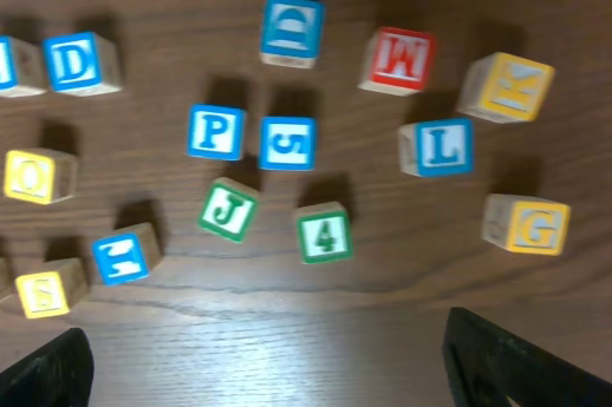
Prompt: gap between jaw tips and the wooden cube near column 41, row 169? [centimetres] Roughly is fine. Reply in plain English.
Response: Distance from the fingertips to the wooden cube near column 41, row 169: 20 cm.

Prompt: how much do we shift the wrist sideways to center the fingers on the red-faced cube near column 402, row 47
[centimetres] Roughly is fine. Use a full sentence.
Response: The sideways correction needed to align the end effector with the red-faced cube near column 402, row 47 is 8 cm to the right.

Prompt: How far is it from the fingertips to the wooden block near column 52, row 288? [centimetres] Roughly is fine. Reply in plain English.
Response: Distance from the fingertips to the wooden block near column 52, row 288: 21 cm.

Prompt: How far ahead along the tool axis is the red-faced cube near column 402, row 47 from the TCP? [centimetres] Roughly is fine. Use a full sentence.
Response: For the fingertips to be even with the red-faced cube near column 402, row 47, the arm must advance 15 cm.

